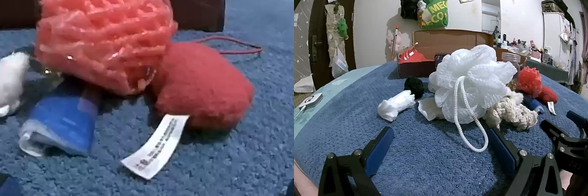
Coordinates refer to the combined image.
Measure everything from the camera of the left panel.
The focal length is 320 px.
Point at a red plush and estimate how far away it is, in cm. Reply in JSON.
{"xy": [204, 91], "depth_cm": 13.4}
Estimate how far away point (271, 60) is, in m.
0.226
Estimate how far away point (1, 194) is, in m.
0.088
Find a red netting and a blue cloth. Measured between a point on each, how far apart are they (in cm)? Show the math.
Red netting: at (105, 33), depth: about 13.9 cm
Blue cloth: at (64, 127), depth: about 12.5 cm
Difference across the image: about 4.3 cm
Depth difference = 13.9 - 12.5 = 1.4 cm
Total distance = sqrt(difference across the image^2 + depth difference^2) = sqrt(4.3^2 + 1.4^2) = 4.5 cm
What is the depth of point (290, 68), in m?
0.214
